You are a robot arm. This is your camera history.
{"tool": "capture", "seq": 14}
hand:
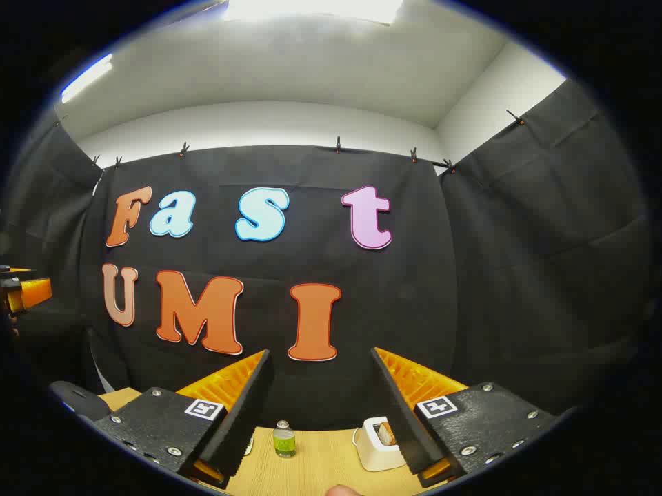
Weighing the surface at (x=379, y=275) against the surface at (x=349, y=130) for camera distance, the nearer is the surface at (x=379, y=275).
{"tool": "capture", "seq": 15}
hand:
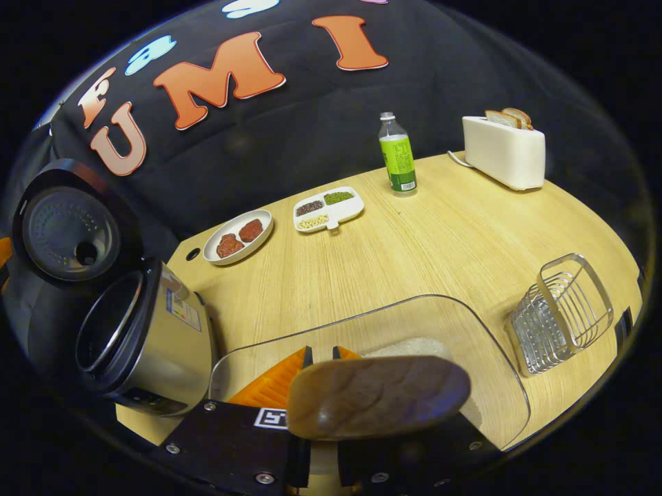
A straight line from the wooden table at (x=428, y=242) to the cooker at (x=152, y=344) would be 39.9 centimetres long.
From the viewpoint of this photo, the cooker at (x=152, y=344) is 15.4 centimetres away.
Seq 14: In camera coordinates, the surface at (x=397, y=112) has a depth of 249.3 centimetres.
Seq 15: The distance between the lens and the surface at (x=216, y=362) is 24.1 centimetres.
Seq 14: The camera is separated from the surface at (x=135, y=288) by 61.1 centimetres.
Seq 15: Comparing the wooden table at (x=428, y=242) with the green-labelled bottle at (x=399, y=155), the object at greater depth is the green-labelled bottle.
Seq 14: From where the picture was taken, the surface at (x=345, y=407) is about 58.3 centimetres away.
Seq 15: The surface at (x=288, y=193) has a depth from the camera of 69.8 centimetres.
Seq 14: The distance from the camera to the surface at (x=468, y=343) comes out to 61.8 centimetres.
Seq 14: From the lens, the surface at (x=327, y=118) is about 233.1 centimetres away.
